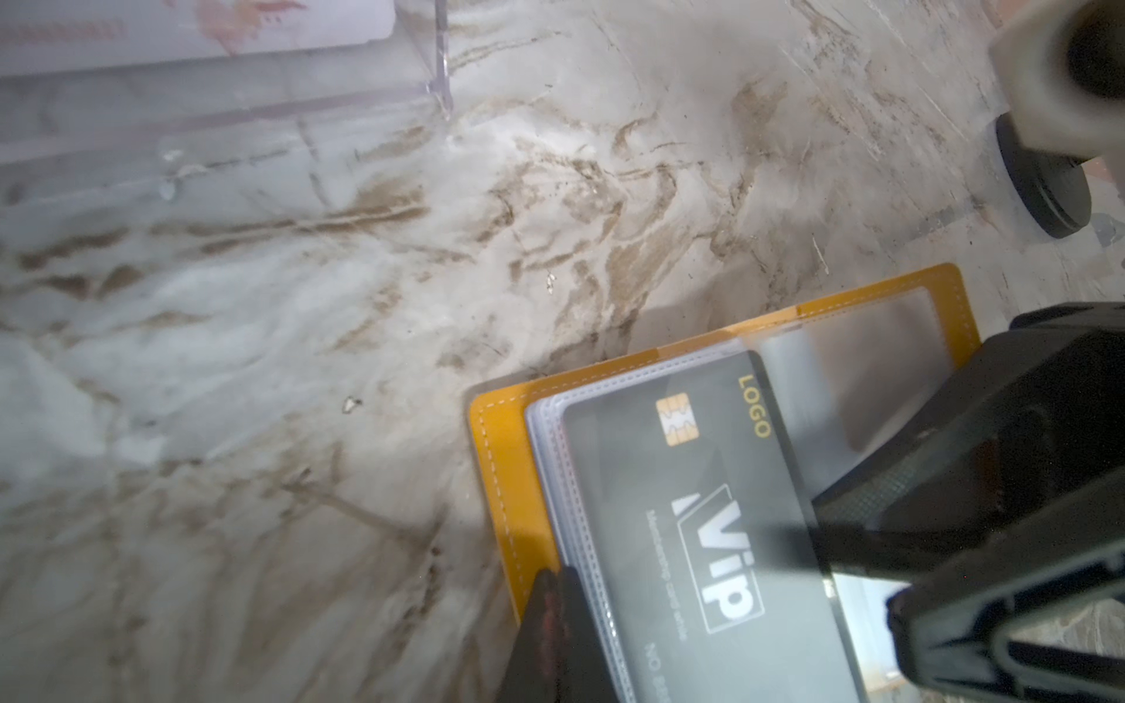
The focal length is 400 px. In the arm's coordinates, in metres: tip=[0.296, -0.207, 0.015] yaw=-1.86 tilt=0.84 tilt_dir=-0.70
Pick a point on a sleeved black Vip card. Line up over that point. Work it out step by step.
Sleeved black Vip card: pixel (728, 625)
Where the gripper would land: (539, 593)
Offset right in the image: about 0.037 m
Offset up in the image: about -0.006 m
Image right, in the arm's axes = (cos(yaw), sin(yaw)) = (cos(-1.86), sin(-1.86)) = (-0.285, -0.958)
Image up, in the arm's axes = (-sin(yaw), cos(yaw)) = (0.958, -0.285)
Move = offset right * image right + offset up * image up = 0.037 * (-0.285, -0.958) + (-0.006) * (0.958, -0.285) = (-0.016, -0.034) m
Goal = tip + move = (0.296, -0.207) + (-0.016, -0.034) = (0.280, -0.241) m
Length of the move = sqrt((-0.016)^2 + (-0.034)^2) = 0.038 m
Lined up before the move (within 0.02 m)? 0.038 >= 0.02, so no
